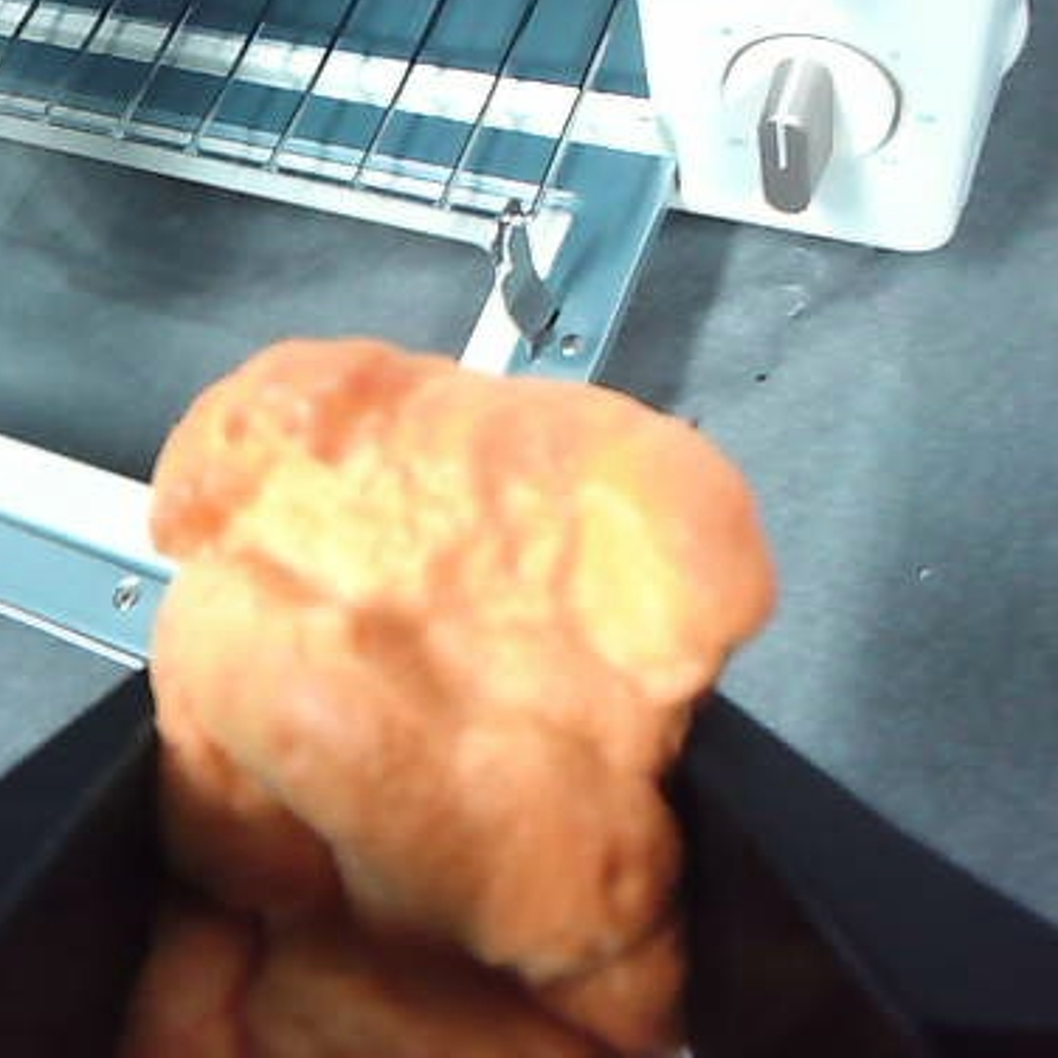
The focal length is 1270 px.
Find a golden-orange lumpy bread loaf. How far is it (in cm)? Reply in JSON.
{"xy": [457, 640], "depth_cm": 9.6}
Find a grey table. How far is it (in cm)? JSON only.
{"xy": [1005, 552], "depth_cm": 29.3}
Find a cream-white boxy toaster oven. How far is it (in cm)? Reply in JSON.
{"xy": [918, 18], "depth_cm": 24.2}
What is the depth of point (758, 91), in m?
0.275
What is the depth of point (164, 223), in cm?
40.8
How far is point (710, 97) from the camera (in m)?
0.285
